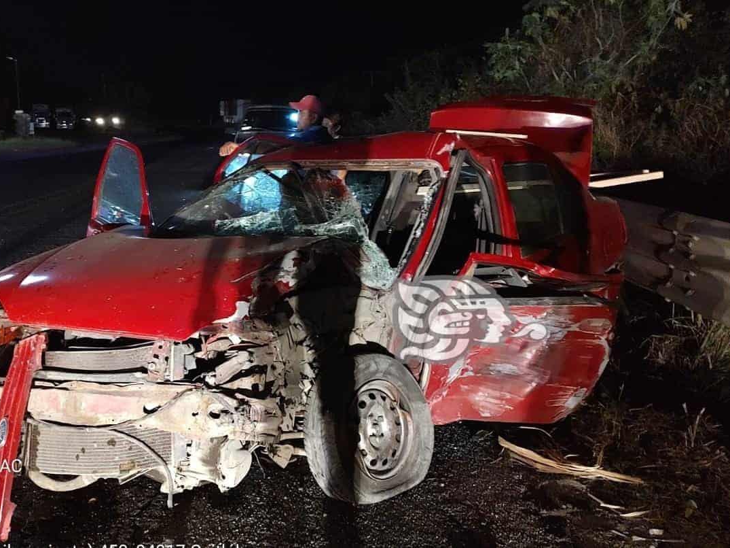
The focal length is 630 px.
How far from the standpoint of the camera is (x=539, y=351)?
10.9 feet

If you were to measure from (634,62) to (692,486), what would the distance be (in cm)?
673

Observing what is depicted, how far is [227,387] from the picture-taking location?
2679 mm

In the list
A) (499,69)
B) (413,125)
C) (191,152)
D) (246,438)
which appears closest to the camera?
(246,438)

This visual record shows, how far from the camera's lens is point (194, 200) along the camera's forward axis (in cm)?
427

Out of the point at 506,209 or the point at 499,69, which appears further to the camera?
the point at 499,69

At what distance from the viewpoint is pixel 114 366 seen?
2.80 meters

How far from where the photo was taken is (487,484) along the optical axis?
3.21 m

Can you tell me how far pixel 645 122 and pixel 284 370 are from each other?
21.0 ft

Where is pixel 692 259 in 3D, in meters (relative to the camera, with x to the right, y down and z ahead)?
(2.21, -0.10, 4.18)

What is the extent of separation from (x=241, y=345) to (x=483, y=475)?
147cm

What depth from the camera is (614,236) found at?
3930mm

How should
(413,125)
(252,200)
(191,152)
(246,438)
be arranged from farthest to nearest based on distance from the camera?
(191,152), (413,125), (252,200), (246,438)

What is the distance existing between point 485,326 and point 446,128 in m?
1.62

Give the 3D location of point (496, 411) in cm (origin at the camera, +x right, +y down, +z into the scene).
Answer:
(71, 73, 336)

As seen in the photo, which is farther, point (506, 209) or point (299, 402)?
point (506, 209)

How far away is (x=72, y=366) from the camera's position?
9.27 ft

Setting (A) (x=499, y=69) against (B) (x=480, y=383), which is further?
(A) (x=499, y=69)

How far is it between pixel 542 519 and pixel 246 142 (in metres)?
3.70

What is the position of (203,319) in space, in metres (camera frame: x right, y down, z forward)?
(-0.65, 0.18, 2.59)

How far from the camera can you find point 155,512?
114 inches

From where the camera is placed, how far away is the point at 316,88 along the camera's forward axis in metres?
61.7

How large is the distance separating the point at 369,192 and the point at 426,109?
42.3ft
